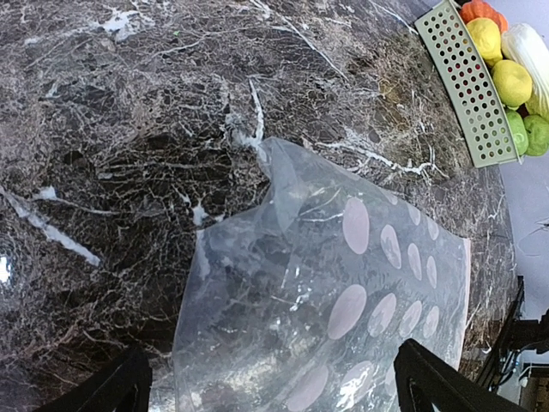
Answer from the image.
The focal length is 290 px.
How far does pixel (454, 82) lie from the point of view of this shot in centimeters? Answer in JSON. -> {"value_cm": 37.4}
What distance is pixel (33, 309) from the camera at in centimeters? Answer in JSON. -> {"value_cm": 9.9}
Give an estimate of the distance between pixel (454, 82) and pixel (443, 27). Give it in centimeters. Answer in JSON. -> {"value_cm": 9.4}
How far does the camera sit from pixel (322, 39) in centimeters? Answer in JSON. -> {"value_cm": 23.7}
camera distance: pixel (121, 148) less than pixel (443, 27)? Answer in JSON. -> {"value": true}
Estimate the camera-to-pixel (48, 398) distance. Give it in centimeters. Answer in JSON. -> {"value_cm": 9.1}
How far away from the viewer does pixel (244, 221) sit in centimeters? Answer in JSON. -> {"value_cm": 16.4}
